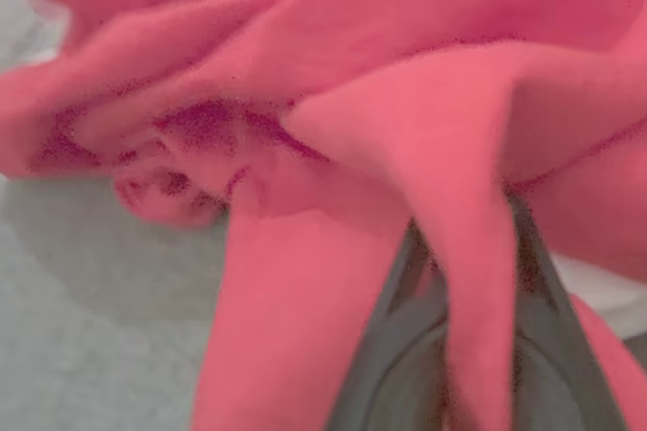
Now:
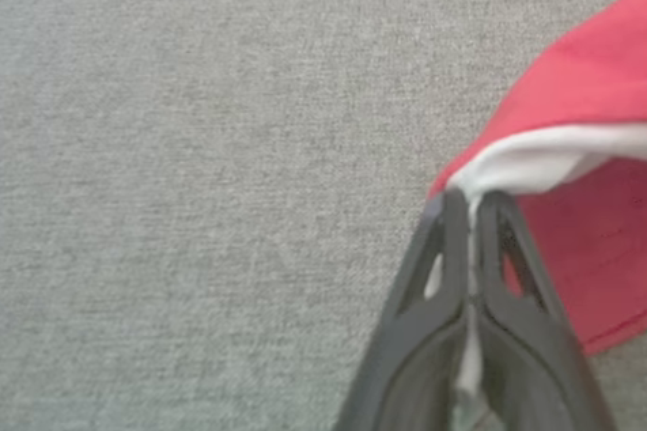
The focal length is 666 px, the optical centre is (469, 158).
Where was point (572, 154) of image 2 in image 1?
out of view
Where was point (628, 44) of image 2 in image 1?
out of view
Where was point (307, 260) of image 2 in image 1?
out of view
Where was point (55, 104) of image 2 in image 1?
out of view
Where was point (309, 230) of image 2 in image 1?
out of view
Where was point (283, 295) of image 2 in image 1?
out of view
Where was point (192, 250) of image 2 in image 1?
out of view
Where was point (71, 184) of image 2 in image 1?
out of view
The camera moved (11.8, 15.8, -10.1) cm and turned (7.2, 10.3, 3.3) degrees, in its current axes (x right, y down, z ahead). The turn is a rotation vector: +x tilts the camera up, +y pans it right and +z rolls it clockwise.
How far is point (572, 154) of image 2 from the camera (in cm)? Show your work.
In image 1: out of view, so can't triangulate
Depth ≈ 10.5 cm
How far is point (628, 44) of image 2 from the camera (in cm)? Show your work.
In image 1: out of view, so can't triangulate
Depth ≈ 12.4 cm
